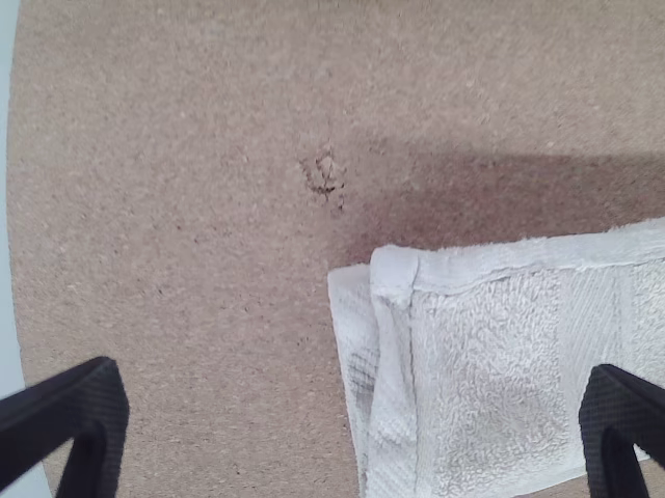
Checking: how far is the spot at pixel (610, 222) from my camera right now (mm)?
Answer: 183 millimetres.
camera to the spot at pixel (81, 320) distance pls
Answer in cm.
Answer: 17.9 centimetres.
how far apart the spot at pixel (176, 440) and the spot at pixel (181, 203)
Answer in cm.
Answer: 8.2 centimetres.
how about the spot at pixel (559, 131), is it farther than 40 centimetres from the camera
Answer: No.
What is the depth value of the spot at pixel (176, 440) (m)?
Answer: 0.184 metres.
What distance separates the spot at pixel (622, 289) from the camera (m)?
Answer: 0.173 metres.
